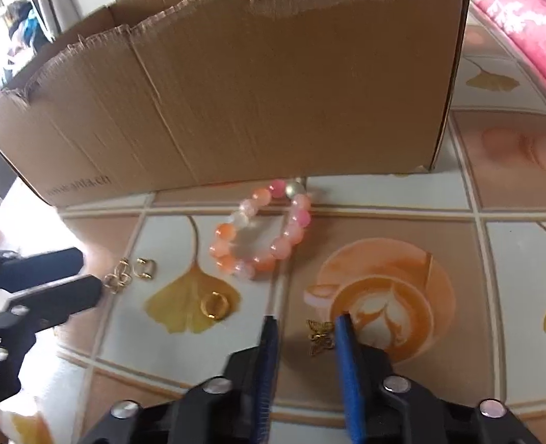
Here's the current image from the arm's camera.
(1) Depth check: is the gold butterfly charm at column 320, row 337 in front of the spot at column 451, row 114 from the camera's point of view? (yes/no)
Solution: Yes.
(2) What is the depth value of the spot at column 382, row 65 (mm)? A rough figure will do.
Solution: Around 112 millimetres.
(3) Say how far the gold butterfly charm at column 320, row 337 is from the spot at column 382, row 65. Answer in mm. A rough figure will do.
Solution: Around 116 millimetres.
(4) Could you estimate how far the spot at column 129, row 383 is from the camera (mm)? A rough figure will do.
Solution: Around 126 millimetres.
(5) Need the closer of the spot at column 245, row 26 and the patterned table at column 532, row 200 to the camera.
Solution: The spot at column 245, row 26.
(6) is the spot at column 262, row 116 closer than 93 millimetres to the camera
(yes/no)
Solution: No.
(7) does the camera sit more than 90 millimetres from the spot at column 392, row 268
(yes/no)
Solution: Yes.
